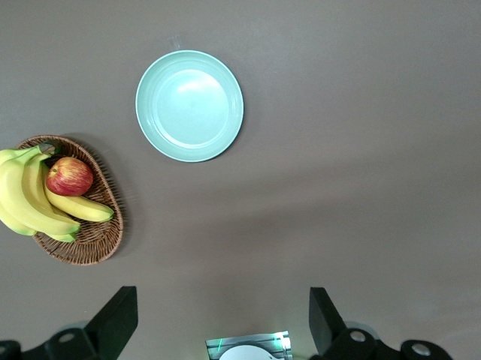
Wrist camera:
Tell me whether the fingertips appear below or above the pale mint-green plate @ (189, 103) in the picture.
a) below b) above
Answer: a)
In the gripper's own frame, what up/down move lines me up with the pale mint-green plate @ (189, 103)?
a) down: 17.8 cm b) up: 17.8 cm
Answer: b)
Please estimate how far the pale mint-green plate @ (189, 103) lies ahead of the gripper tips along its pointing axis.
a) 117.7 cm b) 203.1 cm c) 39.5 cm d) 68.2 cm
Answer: c)
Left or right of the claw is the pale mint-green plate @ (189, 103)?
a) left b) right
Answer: a)
